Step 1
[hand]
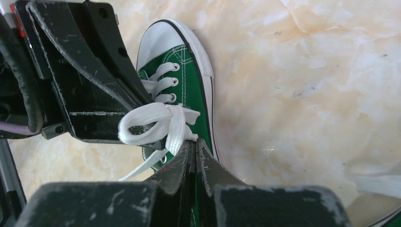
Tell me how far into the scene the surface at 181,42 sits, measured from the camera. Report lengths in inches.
8.2 inches

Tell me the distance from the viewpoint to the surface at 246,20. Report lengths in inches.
8.7 inches

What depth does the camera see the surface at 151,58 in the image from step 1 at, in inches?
8.5 inches

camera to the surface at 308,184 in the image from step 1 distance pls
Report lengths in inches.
6.6 inches

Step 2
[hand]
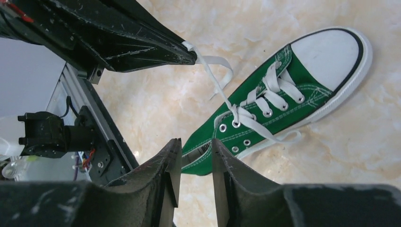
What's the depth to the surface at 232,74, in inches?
11.9 inches

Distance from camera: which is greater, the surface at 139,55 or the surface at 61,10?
the surface at 139,55

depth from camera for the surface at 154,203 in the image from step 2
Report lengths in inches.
2.4 inches

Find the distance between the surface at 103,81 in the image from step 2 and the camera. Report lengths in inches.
20.5 inches

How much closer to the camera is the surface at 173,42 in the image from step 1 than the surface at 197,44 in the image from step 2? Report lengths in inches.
5.6 inches

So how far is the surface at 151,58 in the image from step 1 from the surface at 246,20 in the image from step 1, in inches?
4.3 inches

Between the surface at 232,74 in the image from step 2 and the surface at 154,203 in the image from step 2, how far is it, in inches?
10.3 inches

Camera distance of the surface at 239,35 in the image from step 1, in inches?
8.7 inches

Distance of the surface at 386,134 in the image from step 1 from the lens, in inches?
5.9 inches

